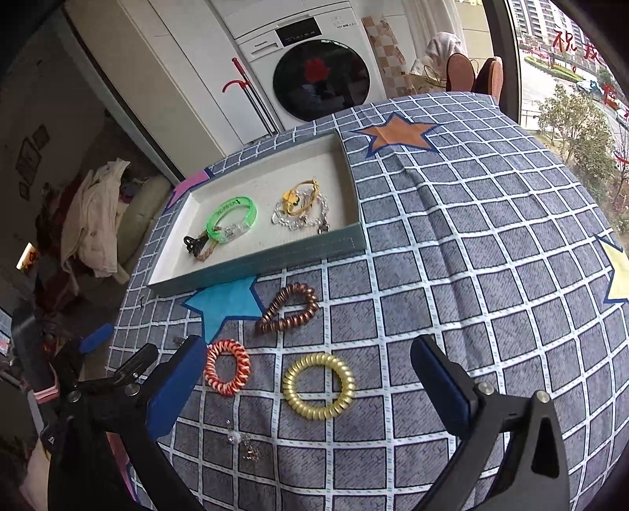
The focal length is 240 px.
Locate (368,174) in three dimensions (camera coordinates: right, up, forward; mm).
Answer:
(77, 119, 283)

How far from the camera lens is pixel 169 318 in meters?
0.28

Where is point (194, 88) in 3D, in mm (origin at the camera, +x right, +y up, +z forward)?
(-552, 881, 840)

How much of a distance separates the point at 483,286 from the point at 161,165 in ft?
4.45

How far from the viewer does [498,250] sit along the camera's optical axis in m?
0.17

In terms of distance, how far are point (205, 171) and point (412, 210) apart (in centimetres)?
49.0

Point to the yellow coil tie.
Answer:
[319,386]

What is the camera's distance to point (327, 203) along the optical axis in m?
0.28

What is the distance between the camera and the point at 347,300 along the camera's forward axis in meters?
0.20

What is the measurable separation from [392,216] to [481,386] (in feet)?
0.65

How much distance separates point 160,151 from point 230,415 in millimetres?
1234

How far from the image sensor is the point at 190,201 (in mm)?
402

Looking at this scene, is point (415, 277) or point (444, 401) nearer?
point (444, 401)

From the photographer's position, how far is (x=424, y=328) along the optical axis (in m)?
0.16

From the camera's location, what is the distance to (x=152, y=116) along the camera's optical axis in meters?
0.77

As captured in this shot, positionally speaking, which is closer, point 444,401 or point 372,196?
point 444,401

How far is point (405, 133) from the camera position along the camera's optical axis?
31.3 centimetres

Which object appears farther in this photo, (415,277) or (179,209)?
(179,209)
